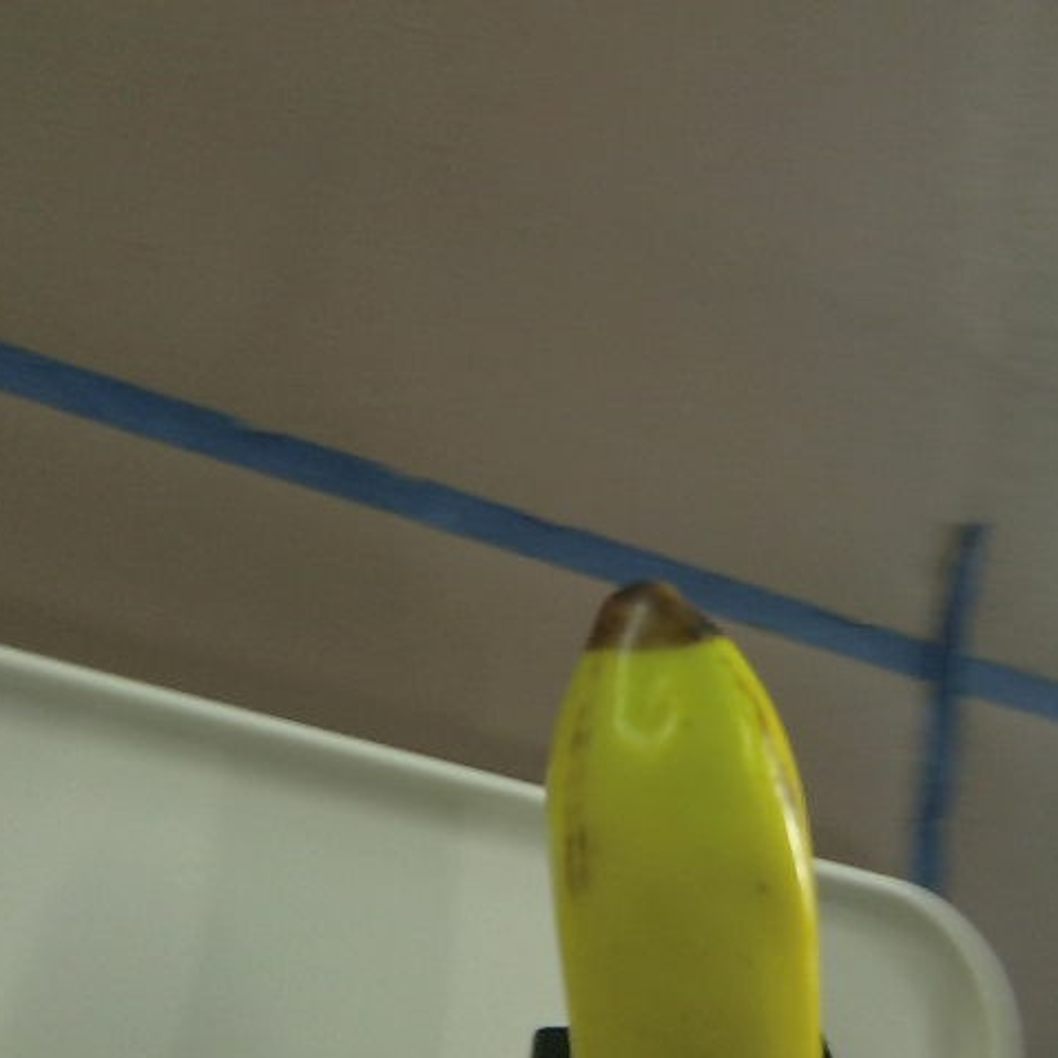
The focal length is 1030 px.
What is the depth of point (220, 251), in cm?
22.1
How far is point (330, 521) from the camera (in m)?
0.22
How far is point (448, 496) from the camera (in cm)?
22.5
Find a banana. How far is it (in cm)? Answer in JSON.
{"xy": [678, 817], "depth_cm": 11.4}
